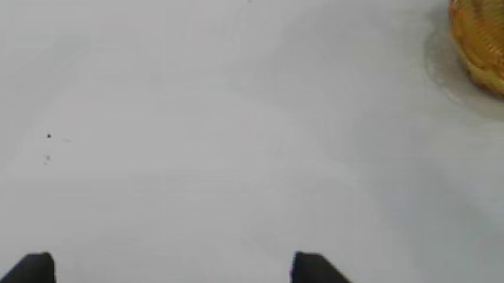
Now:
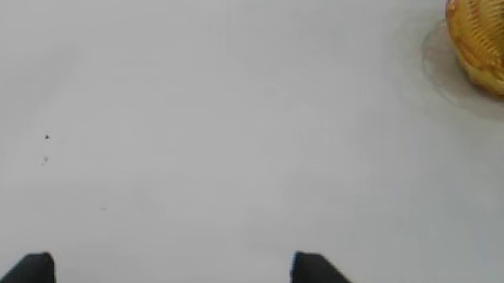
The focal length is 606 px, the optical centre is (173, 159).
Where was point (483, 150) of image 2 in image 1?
[485, 150]
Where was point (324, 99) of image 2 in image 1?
[326, 98]
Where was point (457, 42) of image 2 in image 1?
[460, 42]
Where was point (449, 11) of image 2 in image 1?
[452, 10]
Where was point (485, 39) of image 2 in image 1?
[488, 38]
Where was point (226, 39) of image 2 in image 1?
[227, 38]
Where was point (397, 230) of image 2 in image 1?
[399, 230]
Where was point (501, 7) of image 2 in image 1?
[503, 6]
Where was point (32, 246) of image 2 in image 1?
[33, 245]
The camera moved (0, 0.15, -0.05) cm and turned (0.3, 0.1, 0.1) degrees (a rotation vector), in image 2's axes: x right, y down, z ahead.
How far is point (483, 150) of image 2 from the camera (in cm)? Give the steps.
Same point in image 1: (485, 150)
Lens distortion: small
Without the rotation = (485, 150) rotated by (-0.3, -0.1, -0.1) degrees = (484, 153)
Disparity in y = 153 - 150 = 3 px, too small to triangulate
Depth: about 41.5 cm
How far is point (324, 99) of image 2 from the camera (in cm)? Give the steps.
Same point in image 1: (326, 98)
Lens distortion: small
Without the rotation = (326, 98) rotated by (-0.3, -0.1, -0.1) degrees = (325, 101)
Disparity in y = 101 - 99 = 2 px, too small to triangulate
Depth: about 44.9 cm
